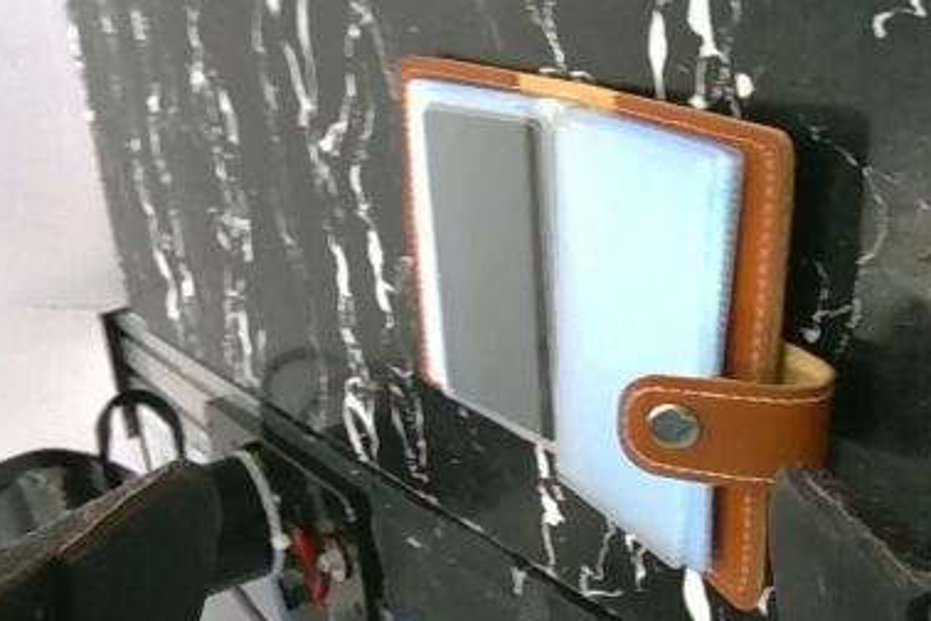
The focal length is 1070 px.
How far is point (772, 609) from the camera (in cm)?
24.3
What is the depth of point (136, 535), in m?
0.122
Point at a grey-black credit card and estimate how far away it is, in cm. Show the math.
Pixel: (476, 146)
Edges: (479, 112), (492, 415)
Size in pixels = √((492 − 479)² + (415 − 112)²) = 303 px
Physical size ≈ 8.7 cm
Distance from the camera = focal length × physical size ÷ size in pixels = 1070 × 8.7 ÷ 303 = 30.7 cm
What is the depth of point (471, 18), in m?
0.290
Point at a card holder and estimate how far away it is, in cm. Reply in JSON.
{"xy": [717, 417], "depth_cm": 19.6}
